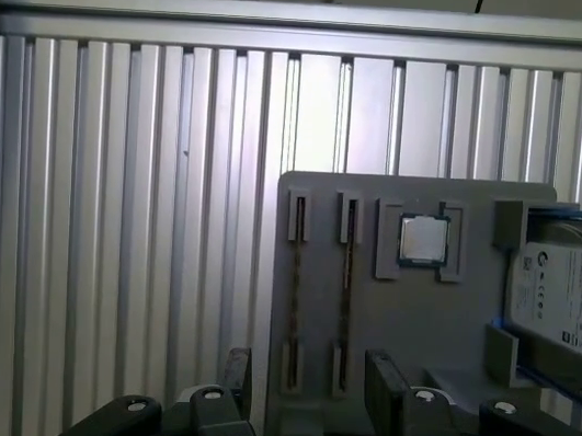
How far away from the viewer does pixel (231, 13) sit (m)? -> about 0.320 m
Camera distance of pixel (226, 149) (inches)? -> about 12.8 in
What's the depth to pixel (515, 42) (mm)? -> about 330 mm
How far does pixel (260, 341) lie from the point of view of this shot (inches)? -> about 12.9 in
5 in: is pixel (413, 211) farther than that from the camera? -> yes
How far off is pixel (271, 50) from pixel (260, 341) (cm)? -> about 21.9 cm
